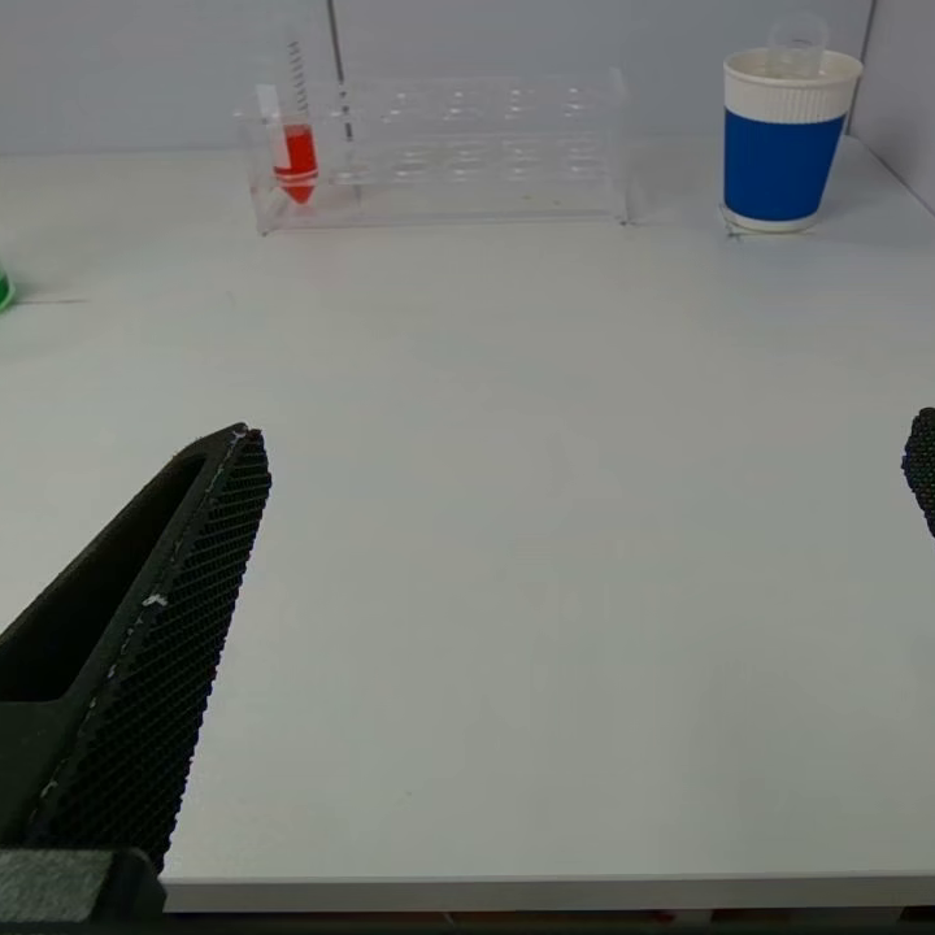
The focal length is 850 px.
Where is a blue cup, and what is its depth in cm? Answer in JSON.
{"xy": [783, 112], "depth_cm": 46.7}
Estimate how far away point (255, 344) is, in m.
0.432
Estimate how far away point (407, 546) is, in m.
0.313
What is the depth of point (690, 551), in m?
0.306
